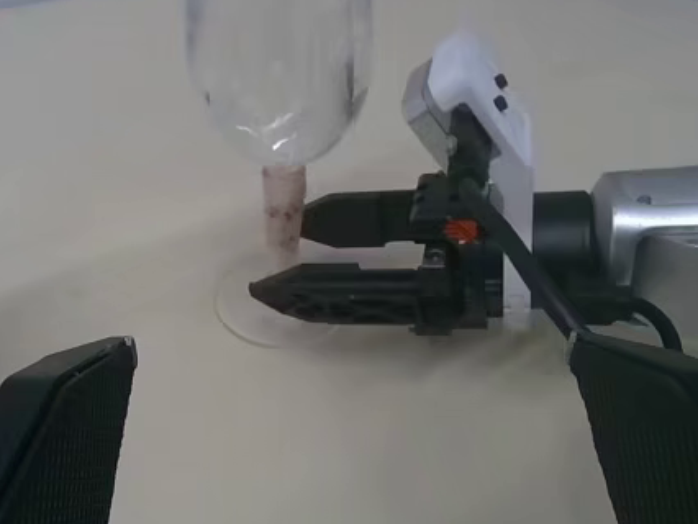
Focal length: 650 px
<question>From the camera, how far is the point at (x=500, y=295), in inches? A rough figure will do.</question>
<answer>I'd say 10 inches.</answer>
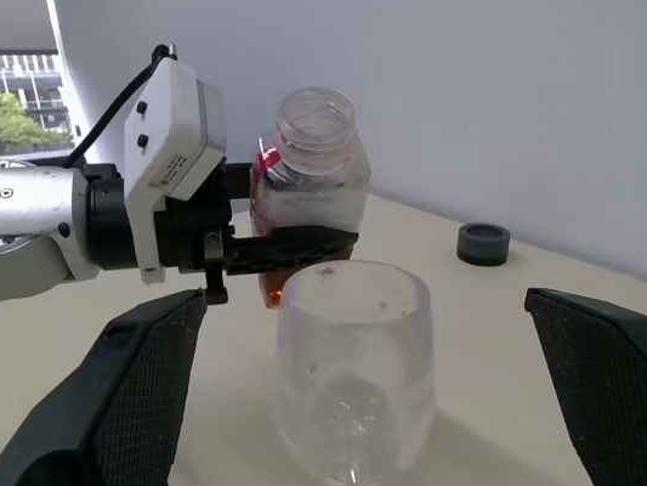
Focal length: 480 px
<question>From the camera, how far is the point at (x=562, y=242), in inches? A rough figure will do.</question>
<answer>I'd say 24 inches.</answer>
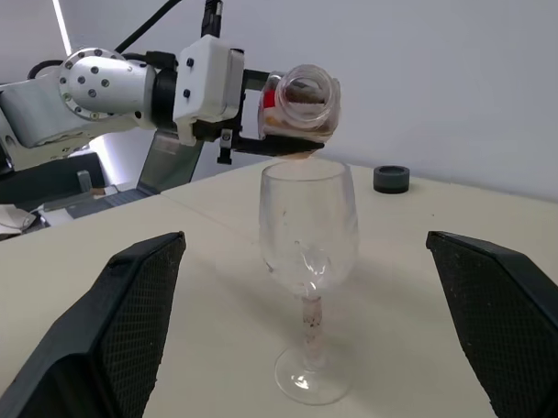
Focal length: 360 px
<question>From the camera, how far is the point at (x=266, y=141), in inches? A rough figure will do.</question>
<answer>I'd say 10 inches.</answer>
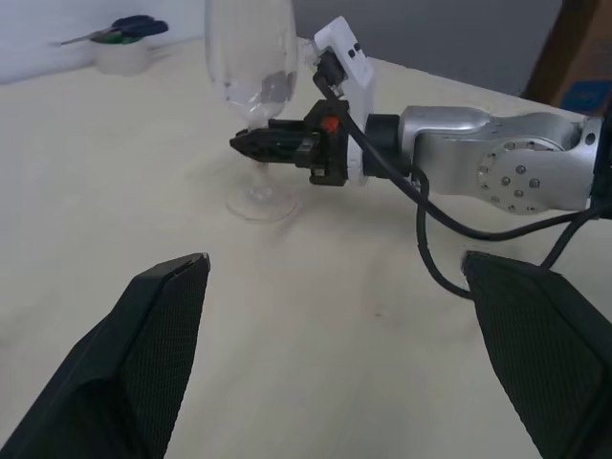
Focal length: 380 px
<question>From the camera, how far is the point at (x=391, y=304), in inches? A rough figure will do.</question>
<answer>I'd say 11 inches.</answer>
